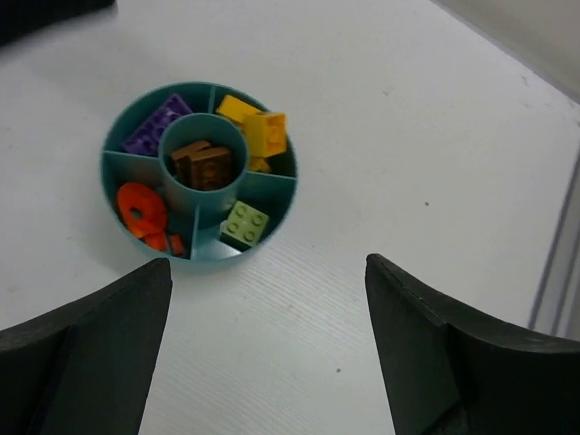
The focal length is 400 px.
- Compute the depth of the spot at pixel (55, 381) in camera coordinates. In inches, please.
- Roughly 2.9 inches from the viewpoint.
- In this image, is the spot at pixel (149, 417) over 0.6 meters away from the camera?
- No.
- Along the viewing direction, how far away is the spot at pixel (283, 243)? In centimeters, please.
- Roughly 39.8 centimeters.
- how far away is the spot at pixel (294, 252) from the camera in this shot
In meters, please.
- Somewhere near 0.398 meters.
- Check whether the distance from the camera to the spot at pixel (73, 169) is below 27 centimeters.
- No.
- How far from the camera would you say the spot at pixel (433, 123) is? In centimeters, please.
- It's about 48.7 centimeters away.
